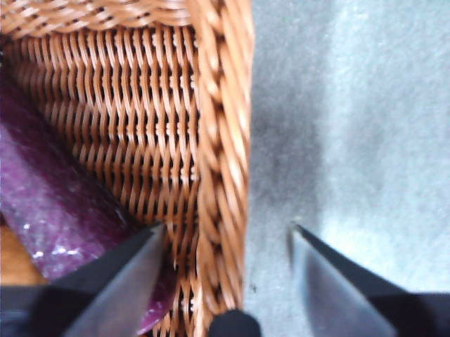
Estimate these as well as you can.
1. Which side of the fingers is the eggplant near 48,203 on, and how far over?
Left: 6.8 cm
